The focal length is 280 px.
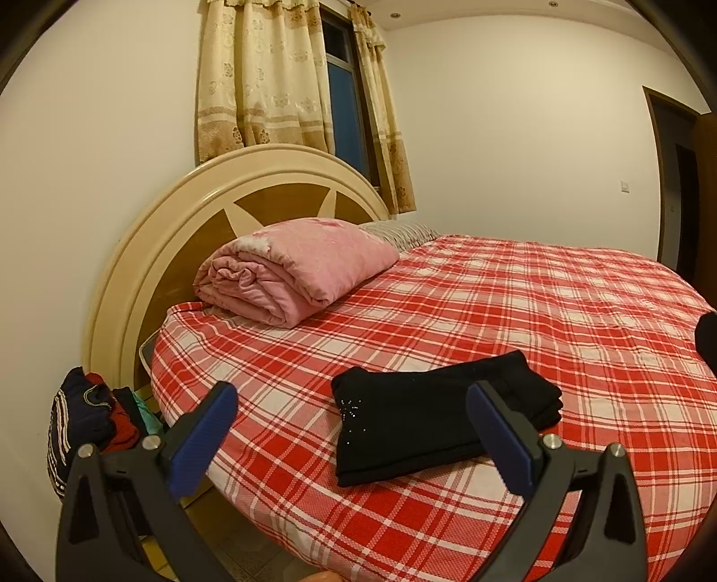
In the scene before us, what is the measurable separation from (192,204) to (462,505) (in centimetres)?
104.1

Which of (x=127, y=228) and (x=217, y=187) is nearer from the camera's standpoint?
(x=127, y=228)

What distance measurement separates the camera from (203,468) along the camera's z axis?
0.07m

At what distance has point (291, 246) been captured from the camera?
63.8 centimetres

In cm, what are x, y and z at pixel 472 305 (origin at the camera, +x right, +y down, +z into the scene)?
(30.8, -0.1, 64.8)

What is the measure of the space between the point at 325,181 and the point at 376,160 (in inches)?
26.73

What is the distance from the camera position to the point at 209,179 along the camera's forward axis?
81.5 cm

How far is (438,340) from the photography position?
0.52 m

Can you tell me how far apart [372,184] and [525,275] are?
137.8cm

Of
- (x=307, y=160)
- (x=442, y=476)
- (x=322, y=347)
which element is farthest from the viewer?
(x=307, y=160)

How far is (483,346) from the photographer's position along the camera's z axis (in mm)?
477

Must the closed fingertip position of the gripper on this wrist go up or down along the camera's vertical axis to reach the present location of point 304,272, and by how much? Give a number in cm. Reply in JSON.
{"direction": "up", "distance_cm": 10.8}

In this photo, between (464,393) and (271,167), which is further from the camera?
(271,167)

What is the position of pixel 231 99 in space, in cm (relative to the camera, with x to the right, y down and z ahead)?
(-49.4, -85.3, 81.7)

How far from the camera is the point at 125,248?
62.0cm

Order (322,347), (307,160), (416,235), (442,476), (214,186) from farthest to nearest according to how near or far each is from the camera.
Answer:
(416,235) → (307,160) → (214,186) → (322,347) → (442,476)

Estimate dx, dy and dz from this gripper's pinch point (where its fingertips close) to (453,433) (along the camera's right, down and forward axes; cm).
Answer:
(11.8, 11.1, 14.3)

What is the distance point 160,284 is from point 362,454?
82.4cm

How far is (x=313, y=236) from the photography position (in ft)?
2.32

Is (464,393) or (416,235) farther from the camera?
(416,235)

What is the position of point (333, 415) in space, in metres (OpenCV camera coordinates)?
(-0.025, 0.159, 0.376)

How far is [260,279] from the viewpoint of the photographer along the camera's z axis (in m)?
0.64

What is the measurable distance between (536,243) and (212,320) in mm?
1561

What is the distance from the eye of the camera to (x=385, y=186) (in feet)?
5.93

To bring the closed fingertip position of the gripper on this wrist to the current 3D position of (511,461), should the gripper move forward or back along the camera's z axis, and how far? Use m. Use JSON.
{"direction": "back", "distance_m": 0.064}

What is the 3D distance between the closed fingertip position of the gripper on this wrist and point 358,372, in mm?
268

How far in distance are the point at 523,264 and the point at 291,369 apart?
3.051 ft
